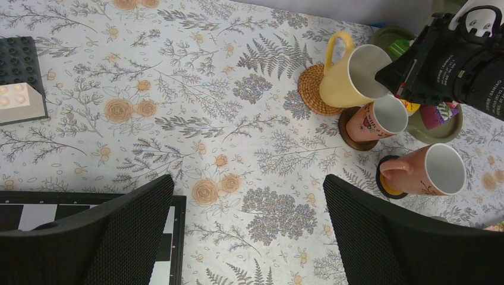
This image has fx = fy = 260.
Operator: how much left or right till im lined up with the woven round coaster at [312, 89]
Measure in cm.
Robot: Right 11.4 cm
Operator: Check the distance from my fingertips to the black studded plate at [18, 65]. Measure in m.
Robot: Around 0.415 m
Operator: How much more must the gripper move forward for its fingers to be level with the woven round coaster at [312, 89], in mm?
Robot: Around 311 mm
